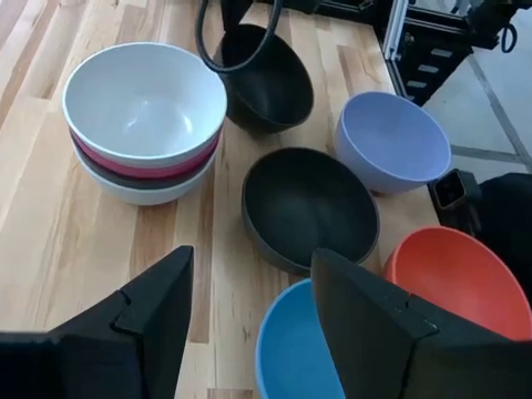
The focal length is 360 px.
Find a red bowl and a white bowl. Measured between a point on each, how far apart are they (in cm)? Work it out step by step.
Red bowl: at (441, 265), depth ~ 42.1 cm
White bowl: at (143, 100), depth ~ 39.6 cm
Gap across the image ~ 39.3 cm
Depth gap = 42.1 - 39.6 = 2.5 cm
Total distance = sqrt(gap across the image**2 + depth gap**2) = sqrt(39.3**2 + 2.5**2) = 39.4 cm
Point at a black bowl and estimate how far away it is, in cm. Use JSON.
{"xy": [308, 206], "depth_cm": 43.9}
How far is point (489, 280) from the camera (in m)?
0.40
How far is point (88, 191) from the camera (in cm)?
41.4
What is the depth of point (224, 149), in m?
0.49
